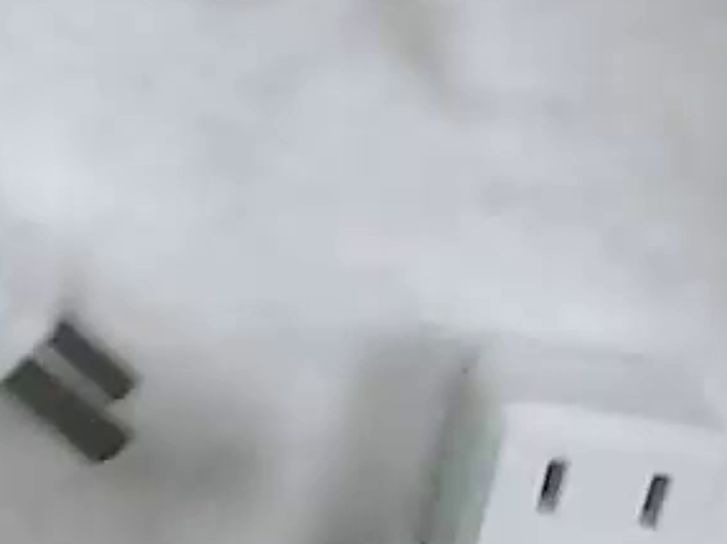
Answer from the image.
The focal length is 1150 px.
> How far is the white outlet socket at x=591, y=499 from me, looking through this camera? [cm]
13.8 cm
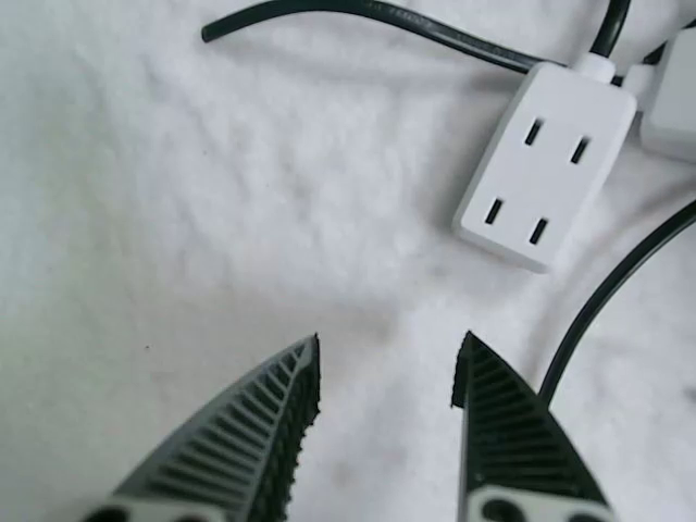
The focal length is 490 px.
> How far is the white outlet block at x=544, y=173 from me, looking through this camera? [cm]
12.6 cm
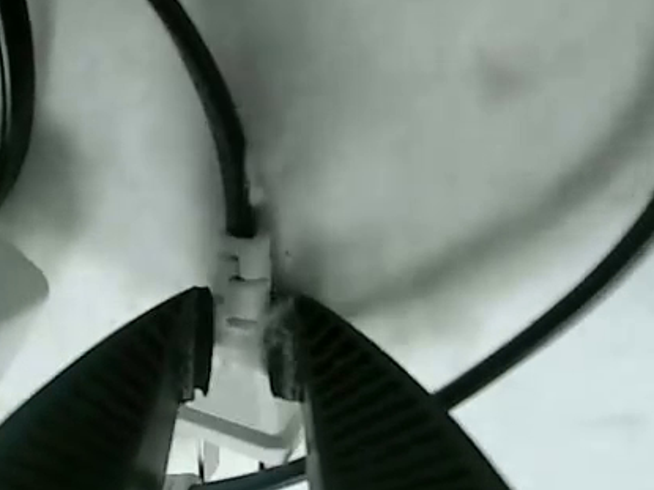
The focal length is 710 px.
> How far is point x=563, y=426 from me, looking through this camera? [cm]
12.5 cm
